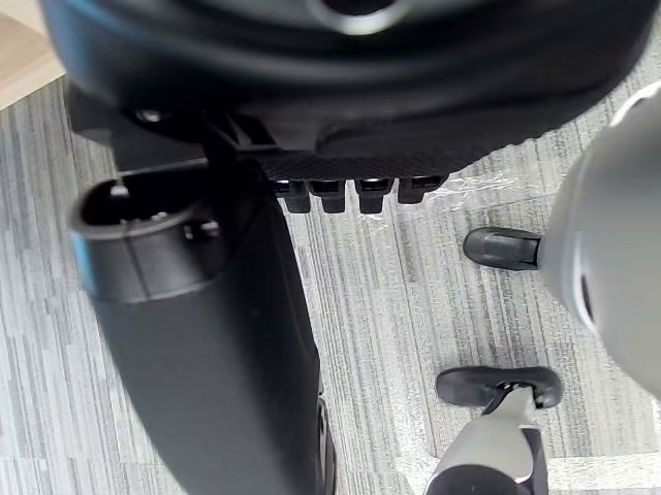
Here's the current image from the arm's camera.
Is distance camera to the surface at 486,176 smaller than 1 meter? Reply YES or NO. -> YES.
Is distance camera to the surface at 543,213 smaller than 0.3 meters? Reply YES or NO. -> NO.
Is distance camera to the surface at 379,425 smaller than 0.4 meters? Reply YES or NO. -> NO.
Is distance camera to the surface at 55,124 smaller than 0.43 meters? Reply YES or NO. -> NO.
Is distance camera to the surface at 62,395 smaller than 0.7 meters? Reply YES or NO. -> NO.
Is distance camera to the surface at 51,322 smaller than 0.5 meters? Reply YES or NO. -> NO.
